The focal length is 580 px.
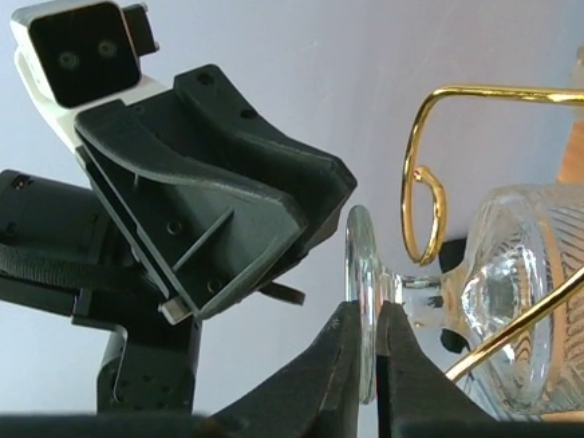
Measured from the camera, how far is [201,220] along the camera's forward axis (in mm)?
244

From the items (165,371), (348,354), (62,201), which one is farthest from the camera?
(165,371)

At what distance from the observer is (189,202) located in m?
0.246

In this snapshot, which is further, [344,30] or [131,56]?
[344,30]

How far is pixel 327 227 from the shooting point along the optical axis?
0.760ft

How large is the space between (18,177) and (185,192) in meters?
0.128

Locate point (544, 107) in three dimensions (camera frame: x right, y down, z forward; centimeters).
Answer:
(32.4, -14.4, 70.0)

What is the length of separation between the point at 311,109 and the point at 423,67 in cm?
14.4

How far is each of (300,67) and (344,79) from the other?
0.173 ft

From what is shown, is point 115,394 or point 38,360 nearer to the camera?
point 115,394

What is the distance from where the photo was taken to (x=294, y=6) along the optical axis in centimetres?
64.7

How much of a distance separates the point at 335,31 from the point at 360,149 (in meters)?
0.142

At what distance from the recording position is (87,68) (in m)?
0.274

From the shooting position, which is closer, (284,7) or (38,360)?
(284,7)

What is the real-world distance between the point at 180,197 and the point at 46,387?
0.665 m

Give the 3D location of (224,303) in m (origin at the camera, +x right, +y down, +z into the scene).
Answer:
(-0.026, 0.034, 0.238)

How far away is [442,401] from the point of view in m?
0.080

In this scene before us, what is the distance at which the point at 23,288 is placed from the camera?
338 mm

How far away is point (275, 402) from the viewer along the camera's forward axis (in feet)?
0.271

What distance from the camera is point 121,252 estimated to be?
0.330 m

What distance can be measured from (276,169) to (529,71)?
0.573 m

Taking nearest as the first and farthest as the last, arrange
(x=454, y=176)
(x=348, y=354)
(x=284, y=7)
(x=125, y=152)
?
(x=348, y=354) < (x=125, y=152) < (x=284, y=7) < (x=454, y=176)

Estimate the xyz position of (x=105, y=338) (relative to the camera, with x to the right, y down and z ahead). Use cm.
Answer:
(-23.4, 15.4, 78.7)
